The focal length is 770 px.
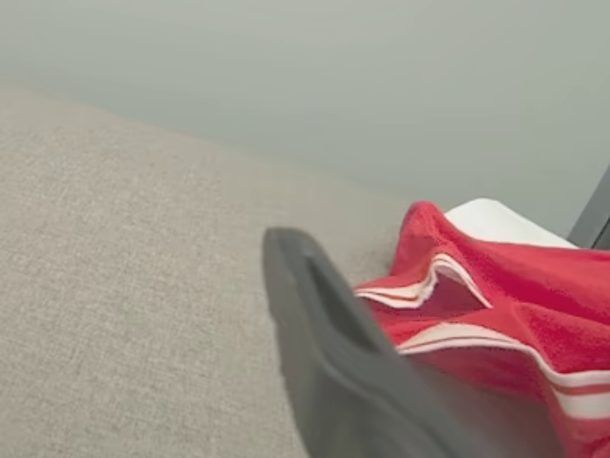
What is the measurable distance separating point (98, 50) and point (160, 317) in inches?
19.51

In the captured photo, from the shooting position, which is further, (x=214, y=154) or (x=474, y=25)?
(x=474, y=25)

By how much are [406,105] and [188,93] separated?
0.210m

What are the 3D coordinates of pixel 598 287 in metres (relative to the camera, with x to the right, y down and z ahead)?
(0.122, 0.024, 0.375)

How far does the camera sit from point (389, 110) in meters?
0.790

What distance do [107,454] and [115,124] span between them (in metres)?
0.282

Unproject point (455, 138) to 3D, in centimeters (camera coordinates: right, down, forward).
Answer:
(14.1, -8.8, 80.8)

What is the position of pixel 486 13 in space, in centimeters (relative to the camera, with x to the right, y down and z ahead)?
(16.2, -19.6, 74.9)

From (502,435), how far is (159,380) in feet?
0.438

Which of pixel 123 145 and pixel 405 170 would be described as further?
pixel 405 170

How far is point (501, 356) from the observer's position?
332 millimetres

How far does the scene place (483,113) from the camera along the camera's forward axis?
0.796 meters

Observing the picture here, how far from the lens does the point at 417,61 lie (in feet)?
2.520

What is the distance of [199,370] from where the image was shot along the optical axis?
0.997 ft

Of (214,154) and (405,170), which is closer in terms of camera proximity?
(214,154)

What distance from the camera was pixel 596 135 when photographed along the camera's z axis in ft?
2.672

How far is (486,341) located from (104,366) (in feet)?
0.469

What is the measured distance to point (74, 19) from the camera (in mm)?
730

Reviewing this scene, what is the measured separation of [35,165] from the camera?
406 millimetres

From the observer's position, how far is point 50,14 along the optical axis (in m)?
0.726

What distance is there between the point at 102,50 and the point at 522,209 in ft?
1.461
